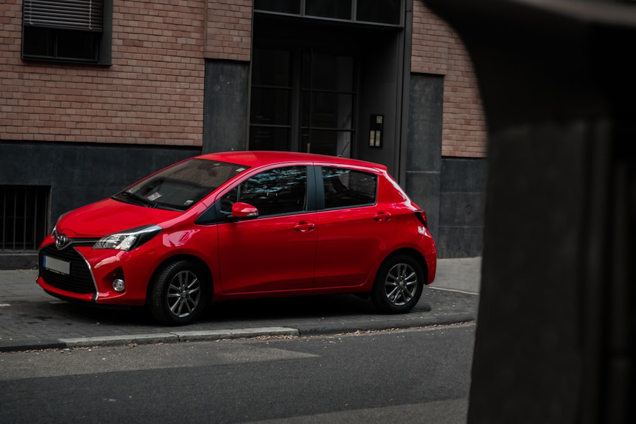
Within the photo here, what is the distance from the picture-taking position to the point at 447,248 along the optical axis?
15797 millimetres

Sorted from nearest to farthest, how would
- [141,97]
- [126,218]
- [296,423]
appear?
[296,423]
[126,218]
[141,97]

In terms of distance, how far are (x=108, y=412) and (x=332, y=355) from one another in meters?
2.60

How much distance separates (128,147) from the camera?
13.4m

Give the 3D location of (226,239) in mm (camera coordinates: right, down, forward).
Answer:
(-858, 261, 8953)

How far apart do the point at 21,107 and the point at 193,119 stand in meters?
2.39

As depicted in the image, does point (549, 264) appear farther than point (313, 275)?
No

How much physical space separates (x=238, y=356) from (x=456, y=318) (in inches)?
126

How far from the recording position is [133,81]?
1330 centimetres

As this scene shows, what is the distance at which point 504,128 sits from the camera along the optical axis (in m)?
1.43

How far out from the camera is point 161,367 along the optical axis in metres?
7.07

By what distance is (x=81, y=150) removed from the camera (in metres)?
13.0

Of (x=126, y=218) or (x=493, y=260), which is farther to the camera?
(x=126, y=218)

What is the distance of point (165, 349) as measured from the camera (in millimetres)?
7852

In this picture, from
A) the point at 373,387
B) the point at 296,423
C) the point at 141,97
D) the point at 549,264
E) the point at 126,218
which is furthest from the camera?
the point at 141,97

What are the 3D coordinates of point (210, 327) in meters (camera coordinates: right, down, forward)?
(-0.99, 1.06, 8.87)

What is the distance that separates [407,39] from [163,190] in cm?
689

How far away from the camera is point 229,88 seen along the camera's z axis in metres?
13.9

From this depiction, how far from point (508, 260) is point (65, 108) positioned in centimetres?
1215

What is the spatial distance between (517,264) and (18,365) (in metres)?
6.23

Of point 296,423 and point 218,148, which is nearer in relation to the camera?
point 296,423

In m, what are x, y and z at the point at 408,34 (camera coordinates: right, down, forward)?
(1.44, -2.82, 15.24)

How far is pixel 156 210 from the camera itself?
9.03 m
